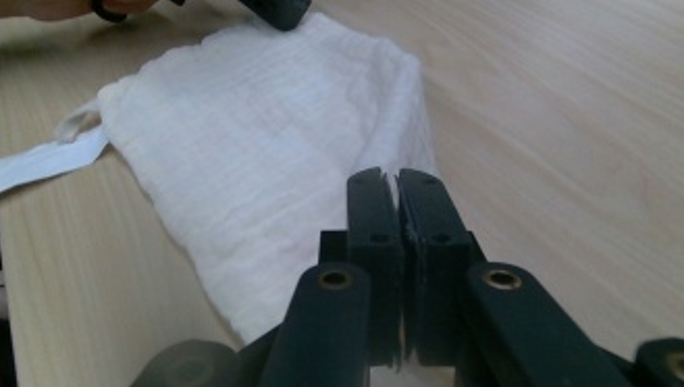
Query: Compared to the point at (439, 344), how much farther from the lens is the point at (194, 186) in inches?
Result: 5.7 inches
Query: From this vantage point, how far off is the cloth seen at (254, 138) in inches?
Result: 9.2 inches
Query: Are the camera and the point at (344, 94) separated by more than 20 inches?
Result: no
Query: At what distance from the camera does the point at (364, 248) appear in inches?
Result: 3.0 inches
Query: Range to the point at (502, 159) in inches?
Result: 8.1 inches
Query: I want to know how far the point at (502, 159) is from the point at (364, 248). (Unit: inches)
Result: 5.9 inches
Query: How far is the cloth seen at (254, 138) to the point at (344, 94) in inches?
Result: 2.1 inches
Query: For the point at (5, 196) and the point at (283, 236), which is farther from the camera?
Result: the point at (5, 196)
